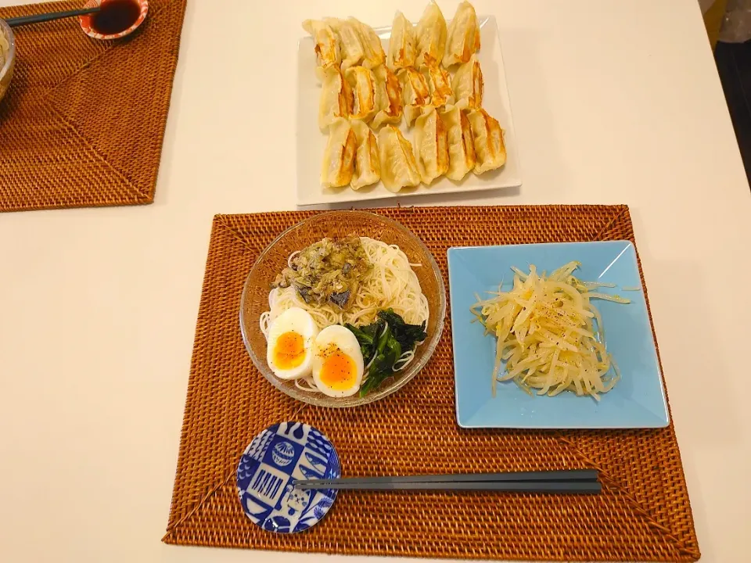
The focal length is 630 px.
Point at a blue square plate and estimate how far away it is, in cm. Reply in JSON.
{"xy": [619, 341], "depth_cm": 50.0}
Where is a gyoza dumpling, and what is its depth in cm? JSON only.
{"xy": [431, 146], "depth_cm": 60.2}
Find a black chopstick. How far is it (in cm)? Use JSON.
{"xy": [473, 485], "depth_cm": 47.2}
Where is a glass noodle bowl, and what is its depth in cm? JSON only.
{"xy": [339, 231], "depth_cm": 56.9}
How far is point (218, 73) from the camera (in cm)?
70.1
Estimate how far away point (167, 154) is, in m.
0.656
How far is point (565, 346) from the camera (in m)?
0.483
